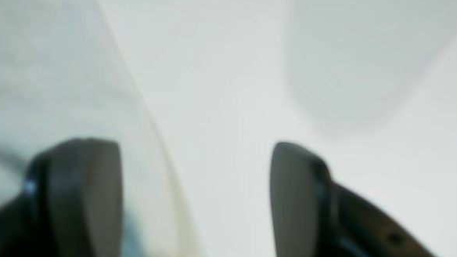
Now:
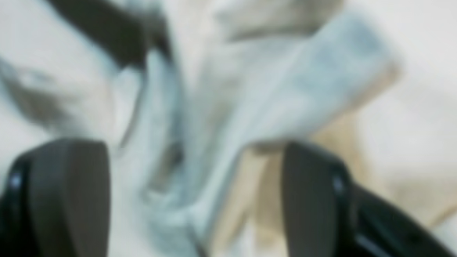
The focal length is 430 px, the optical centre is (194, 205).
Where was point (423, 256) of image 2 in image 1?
on the gripper
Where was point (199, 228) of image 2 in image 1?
out of view
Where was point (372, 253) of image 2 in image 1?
on the gripper
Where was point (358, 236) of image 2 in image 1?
on the gripper
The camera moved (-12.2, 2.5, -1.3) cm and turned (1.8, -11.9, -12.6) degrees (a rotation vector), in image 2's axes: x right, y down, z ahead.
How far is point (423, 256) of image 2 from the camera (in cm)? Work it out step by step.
Same point in image 1: it moves with the camera, so can't triangulate
Estimated depth ≈ 7.2 cm
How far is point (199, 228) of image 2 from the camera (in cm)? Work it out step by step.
Same point in image 1: out of view, so can't triangulate
Estimated depth ≈ 17.9 cm
